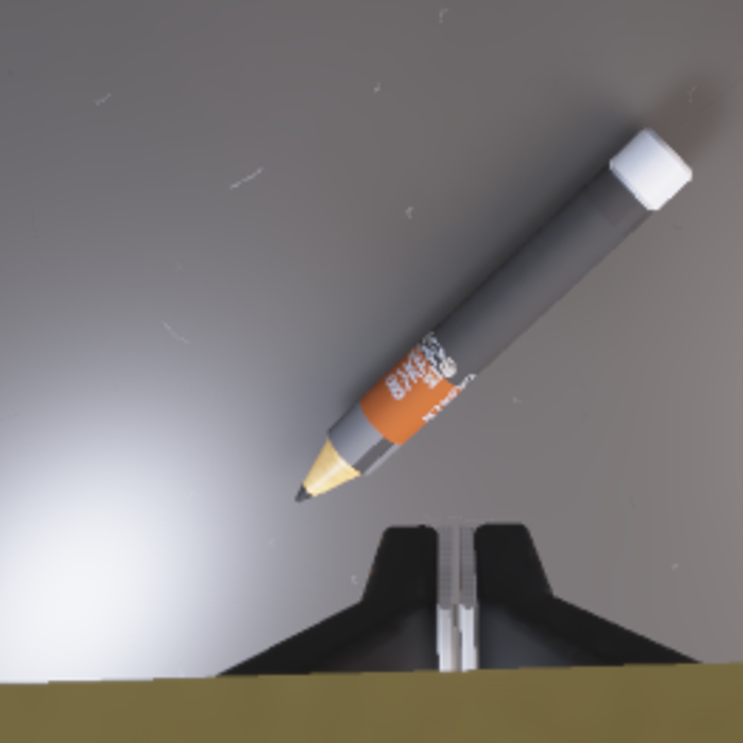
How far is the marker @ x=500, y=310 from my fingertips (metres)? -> Right now, the marker @ x=500, y=310 is 0.074 m from the gripper tips.
